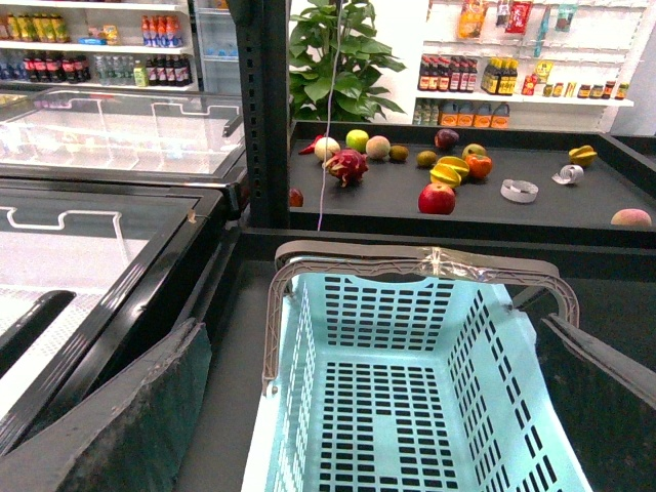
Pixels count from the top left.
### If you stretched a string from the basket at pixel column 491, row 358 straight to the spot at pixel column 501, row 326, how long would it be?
0.045 metres

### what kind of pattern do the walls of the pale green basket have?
rows of small slots

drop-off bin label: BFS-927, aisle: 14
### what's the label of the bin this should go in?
BFS-927

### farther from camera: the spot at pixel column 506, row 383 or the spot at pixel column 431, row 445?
the spot at pixel column 431, row 445

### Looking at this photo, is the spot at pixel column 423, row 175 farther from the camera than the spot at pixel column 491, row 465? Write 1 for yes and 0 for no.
1

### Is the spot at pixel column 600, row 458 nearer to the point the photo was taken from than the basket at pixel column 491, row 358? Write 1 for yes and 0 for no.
1

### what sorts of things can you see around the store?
fruit, bottles, a plant, shelves, a basket and display cases

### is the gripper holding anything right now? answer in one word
unsure

